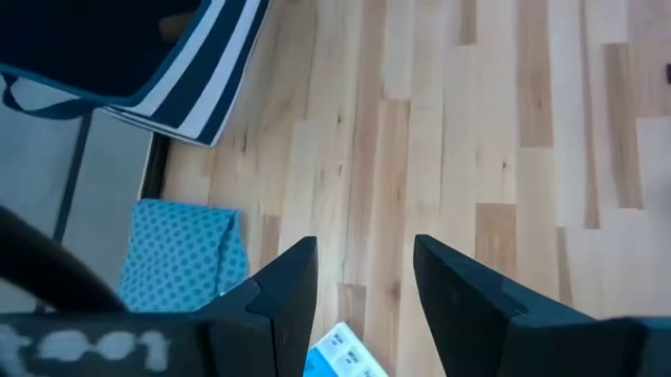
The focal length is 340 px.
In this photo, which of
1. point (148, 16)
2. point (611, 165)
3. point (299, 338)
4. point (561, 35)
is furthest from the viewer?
point (148, 16)

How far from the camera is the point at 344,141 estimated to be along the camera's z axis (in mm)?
498

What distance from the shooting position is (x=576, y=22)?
44.6cm

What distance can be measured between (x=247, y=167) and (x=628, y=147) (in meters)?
0.504

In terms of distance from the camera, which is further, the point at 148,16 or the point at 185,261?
the point at 148,16

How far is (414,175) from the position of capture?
18.07 inches

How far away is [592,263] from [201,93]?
480mm

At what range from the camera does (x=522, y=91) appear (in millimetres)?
446

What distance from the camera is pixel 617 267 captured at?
1.232ft

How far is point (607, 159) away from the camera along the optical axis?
0.401m

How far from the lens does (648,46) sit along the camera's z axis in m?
0.416

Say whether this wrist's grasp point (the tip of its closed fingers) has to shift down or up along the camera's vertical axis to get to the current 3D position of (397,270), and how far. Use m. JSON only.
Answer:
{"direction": "down", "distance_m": 0.083}

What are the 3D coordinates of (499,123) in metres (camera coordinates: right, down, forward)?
(0.213, -0.091, 0.444)

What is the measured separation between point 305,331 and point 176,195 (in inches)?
21.15

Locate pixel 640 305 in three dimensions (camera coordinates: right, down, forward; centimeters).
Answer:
(32.7, 12.3, 36.3)

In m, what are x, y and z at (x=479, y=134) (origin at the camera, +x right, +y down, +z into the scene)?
(0.188, -0.076, 0.448)

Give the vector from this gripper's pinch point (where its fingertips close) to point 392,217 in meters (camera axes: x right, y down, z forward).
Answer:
(0.063, 0.015, 0.346)

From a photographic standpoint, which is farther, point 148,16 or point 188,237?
point 148,16

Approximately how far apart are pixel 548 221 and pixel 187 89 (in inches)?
17.14

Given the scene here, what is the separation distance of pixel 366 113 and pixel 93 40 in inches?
15.92

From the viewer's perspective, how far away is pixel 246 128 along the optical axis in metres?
0.548

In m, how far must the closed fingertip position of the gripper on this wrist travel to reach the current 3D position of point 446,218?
0.352

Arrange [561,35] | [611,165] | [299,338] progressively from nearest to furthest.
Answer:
[299,338] → [611,165] → [561,35]

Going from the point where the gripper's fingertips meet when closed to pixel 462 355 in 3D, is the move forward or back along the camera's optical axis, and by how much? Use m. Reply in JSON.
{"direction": "back", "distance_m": 0.034}

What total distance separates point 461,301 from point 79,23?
1.960ft

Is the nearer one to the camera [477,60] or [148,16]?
[477,60]

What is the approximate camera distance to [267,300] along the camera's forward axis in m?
0.065
